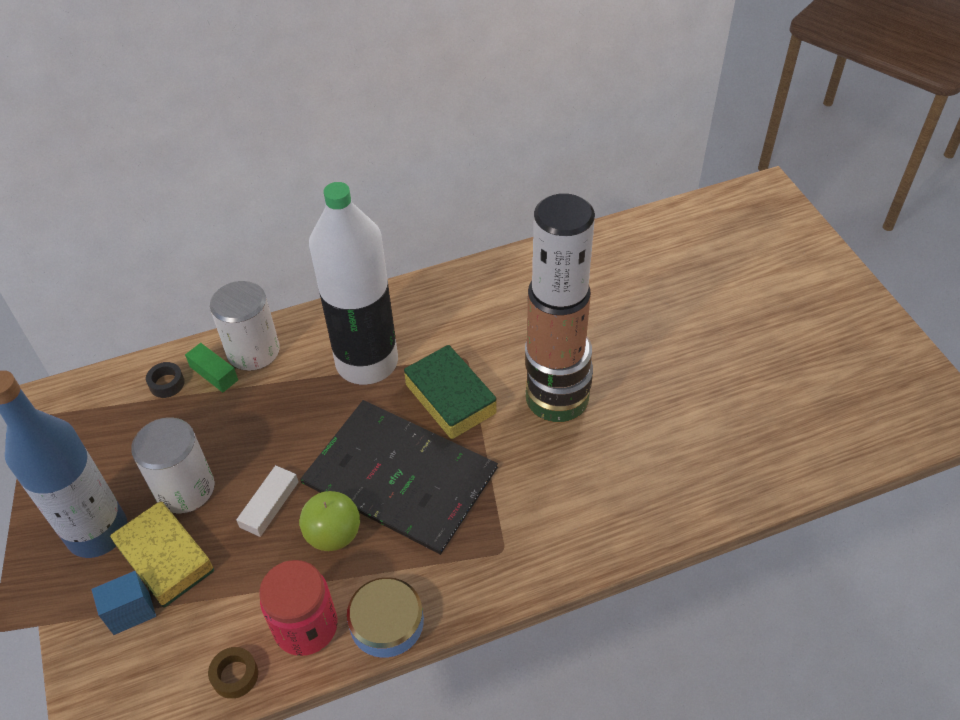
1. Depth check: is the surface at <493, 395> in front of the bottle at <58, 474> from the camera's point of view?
Nope
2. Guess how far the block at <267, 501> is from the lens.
1.22 metres
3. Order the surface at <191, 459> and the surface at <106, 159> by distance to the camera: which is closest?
The surface at <191, 459>
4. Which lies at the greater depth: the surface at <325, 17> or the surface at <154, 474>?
The surface at <325, 17>
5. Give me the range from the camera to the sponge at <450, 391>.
1.30 metres
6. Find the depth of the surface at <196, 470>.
1.19 metres
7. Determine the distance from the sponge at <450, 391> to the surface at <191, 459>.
0.34 metres
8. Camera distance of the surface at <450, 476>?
1.25 metres
